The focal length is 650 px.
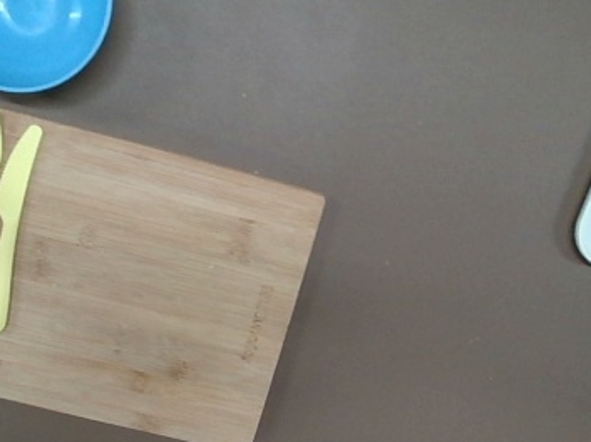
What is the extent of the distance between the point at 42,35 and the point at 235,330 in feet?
0.91

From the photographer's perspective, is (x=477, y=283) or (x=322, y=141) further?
(x=477, y=283)

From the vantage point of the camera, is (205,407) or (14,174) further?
(205,407)

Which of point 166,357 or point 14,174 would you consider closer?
point 14,174

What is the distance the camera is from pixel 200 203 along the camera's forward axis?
1.714 ft

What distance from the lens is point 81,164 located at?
0.51 metres

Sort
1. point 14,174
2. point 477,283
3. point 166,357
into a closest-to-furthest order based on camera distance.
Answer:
1. point 14,174
2. point 166,357
3. point 477,283

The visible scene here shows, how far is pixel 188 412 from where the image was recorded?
0.55 m

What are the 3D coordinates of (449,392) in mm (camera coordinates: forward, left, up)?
(587, -137, -155)

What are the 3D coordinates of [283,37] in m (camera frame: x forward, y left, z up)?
(0.527, 0.011, 0.143)

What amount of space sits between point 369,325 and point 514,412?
16.3 centimetres

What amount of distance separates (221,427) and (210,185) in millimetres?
212

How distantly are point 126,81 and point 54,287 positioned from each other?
0.18 meters

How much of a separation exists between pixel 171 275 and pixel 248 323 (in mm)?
77

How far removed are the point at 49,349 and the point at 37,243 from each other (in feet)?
0.30

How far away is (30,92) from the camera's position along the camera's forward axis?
19.85 inches

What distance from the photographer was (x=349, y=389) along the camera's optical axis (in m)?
0.57

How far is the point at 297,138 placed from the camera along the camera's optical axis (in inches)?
21.22

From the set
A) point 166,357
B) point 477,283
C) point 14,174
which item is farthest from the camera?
point 477,283

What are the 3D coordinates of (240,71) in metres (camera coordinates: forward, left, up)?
(0.526, 0.045, 0.118)

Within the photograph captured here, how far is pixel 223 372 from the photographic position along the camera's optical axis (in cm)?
54.5

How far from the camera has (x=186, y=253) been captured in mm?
526

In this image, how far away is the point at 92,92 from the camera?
0.51 m
